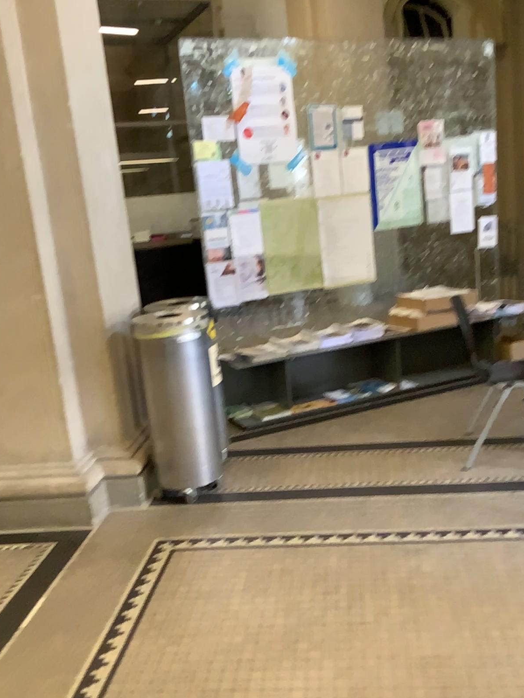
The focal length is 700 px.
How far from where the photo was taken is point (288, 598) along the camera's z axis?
2492 millimetres

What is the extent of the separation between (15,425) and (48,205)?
1036 millimetres

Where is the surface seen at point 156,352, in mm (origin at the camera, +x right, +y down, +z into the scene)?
(-484, 17, 3223)

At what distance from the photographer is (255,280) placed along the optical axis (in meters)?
4.66

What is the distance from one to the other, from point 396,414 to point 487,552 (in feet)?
5.68

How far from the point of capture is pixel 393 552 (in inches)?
107

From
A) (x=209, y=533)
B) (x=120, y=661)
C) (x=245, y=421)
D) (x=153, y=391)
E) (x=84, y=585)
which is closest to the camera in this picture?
(x=120, y=661)

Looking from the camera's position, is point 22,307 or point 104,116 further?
point 104,116

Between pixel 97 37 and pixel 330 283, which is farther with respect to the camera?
pixel 330 283

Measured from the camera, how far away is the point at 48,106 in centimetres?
316

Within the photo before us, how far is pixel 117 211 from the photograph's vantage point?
141 inches

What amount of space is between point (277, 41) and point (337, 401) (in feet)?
7.90

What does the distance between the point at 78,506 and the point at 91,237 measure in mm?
1264

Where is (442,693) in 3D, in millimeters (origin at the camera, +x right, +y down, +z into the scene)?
(507, 969, 1955)

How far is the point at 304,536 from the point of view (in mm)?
2942

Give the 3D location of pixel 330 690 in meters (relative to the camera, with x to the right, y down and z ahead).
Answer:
(0.20, 0.98, 2.01)

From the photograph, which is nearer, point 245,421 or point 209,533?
point 209,533

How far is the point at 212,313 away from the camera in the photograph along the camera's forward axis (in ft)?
15.0

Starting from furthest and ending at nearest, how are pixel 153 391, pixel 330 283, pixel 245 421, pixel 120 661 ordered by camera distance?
pixel 330 283 > pixel 245 421 > pixel 153 391 > pixel 120 661

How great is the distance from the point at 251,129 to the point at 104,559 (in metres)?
2.82

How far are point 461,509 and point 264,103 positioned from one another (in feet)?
9.31

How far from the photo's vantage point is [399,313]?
486 centimetres

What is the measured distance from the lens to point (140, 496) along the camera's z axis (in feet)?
11.3
